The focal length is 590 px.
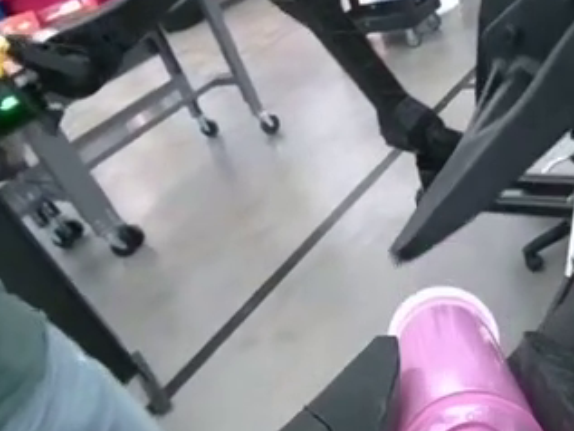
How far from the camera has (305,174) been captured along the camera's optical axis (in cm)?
308.7

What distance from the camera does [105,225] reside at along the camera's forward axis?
300.2cm

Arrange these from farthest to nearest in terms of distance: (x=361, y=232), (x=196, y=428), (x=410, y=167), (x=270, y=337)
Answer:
1. (x=410, y=167)
2. (x=361, y=232)
3. (x=270, y=337)
4. (x=196, y=428)

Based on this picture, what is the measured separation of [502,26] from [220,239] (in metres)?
2.714

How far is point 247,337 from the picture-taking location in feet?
7.046

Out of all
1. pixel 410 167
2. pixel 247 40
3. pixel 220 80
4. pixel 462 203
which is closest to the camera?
pixel 462 203

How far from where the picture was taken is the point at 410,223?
0.130 metres

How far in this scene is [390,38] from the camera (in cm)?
441.3

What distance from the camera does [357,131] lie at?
3.317 metres

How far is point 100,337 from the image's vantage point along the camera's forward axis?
6.660 ft

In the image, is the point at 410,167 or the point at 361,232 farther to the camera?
the point at 410,167

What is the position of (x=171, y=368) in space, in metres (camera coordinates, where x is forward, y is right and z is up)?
(2.166, -0.406, -0.551)

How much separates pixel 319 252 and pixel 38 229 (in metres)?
1.659

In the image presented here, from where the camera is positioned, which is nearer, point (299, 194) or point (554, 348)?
point (554, 348)

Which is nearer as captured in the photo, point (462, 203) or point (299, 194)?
point (462, 203)

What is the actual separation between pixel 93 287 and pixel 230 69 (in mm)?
1469

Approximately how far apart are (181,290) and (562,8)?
2.519 m

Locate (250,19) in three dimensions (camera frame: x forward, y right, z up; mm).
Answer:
(5648, -298, 1782)

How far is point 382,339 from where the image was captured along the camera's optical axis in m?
0.101

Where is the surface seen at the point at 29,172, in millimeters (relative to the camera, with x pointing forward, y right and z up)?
(3021, -1182, 189)

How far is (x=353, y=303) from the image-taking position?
6.790 feet

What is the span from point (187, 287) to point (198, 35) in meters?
2.472

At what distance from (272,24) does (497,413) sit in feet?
19.824
